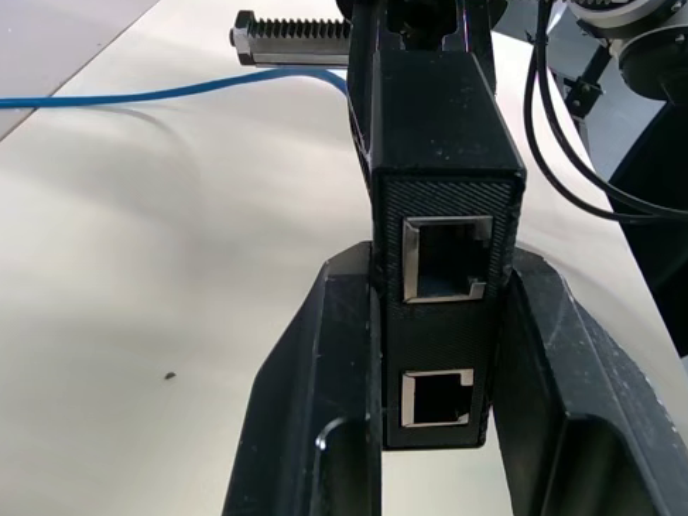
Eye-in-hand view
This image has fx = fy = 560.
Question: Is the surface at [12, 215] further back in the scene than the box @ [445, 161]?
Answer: yep

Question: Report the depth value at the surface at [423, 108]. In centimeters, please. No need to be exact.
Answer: 8 centimeters

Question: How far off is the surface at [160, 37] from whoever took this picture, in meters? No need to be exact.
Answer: 0.41 meters

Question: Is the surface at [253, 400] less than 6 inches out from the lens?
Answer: yep

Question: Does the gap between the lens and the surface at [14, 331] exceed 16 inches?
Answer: nope

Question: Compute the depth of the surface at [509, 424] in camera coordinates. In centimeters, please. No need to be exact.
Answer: 7 centimeters

